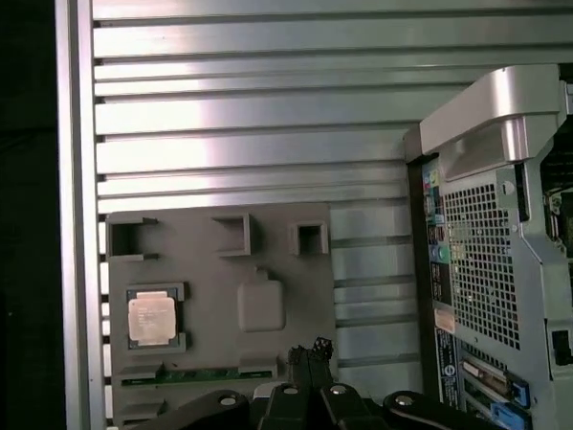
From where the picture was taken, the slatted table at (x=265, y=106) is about 38.8 centimetres away.
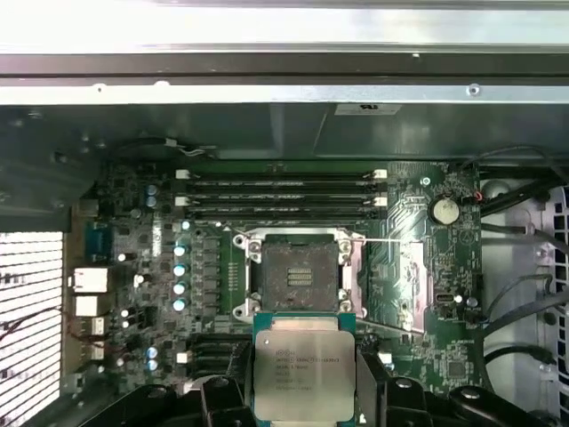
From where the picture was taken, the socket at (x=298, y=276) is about 27.2 centimetres away.
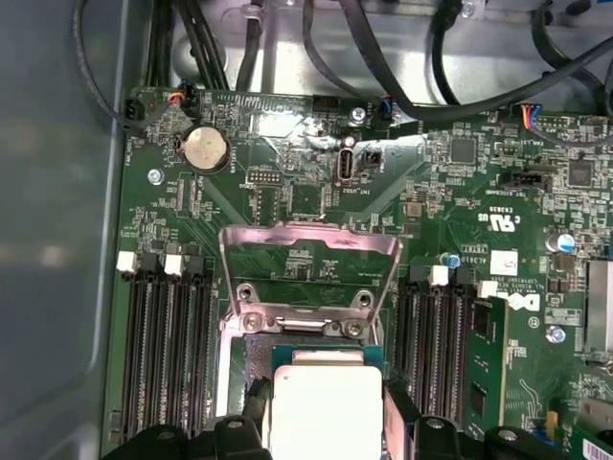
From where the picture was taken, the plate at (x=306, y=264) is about 18.1 centimetres away.
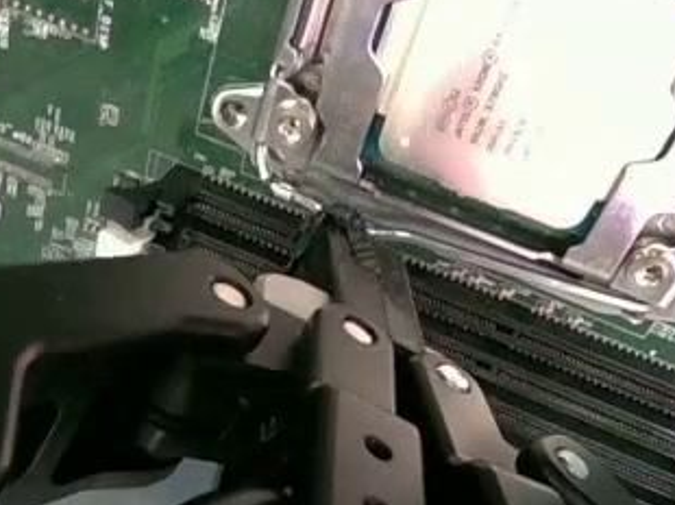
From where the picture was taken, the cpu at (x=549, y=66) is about 14.3 centimetres away.
